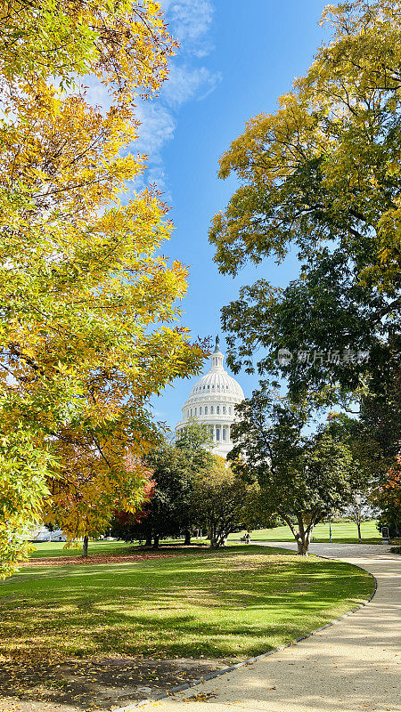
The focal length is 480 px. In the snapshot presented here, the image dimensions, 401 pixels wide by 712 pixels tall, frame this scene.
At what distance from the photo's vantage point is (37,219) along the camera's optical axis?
5.60m

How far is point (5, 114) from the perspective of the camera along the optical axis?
19.7 ft

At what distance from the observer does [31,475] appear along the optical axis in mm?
4512

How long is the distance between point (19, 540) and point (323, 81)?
528 inches

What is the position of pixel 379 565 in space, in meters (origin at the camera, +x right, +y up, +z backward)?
(7.81, -9.17, -21.03)

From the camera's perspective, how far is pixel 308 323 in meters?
11.7

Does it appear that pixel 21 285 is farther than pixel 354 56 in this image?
No

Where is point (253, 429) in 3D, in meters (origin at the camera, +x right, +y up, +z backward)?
(2.83, -3.92, -25.66)

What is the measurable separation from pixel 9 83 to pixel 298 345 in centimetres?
853

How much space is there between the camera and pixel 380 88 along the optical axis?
11.6 metres

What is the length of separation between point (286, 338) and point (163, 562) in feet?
57.6

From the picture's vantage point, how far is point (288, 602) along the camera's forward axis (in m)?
11.2

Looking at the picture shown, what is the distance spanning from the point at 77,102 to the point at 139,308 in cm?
366

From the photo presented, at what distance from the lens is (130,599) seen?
40.4ft

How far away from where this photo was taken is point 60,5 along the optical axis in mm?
5098

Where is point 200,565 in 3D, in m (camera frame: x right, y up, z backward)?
(-0.02, -9.60, -22.02)

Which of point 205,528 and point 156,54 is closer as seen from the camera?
point 156,54

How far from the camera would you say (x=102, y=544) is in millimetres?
52531

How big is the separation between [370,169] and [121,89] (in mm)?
6402

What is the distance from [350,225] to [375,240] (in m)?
2.48

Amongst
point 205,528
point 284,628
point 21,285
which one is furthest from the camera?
point 205,528

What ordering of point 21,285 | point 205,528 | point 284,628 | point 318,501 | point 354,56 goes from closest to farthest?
point 21,285, point 284,628, point 354,56, point 318,501, point 205,528

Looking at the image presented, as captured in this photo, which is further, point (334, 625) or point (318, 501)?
point (318, 501)
